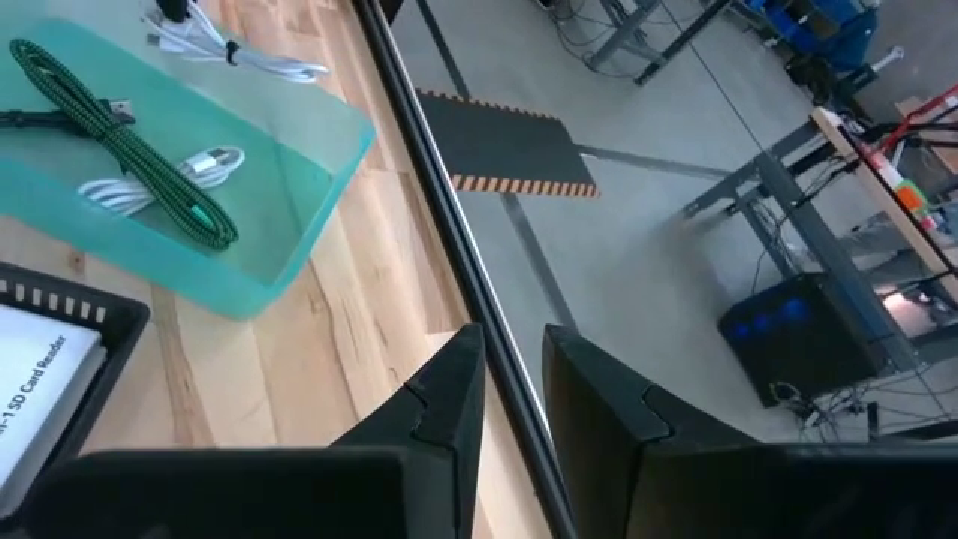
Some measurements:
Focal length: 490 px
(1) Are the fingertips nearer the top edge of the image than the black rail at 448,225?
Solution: No.
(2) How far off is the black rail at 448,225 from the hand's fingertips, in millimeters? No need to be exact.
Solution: About 369 mm.
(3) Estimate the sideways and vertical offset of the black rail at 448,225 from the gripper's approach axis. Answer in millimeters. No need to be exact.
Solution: 37 mm to the left, then 71 mm down.
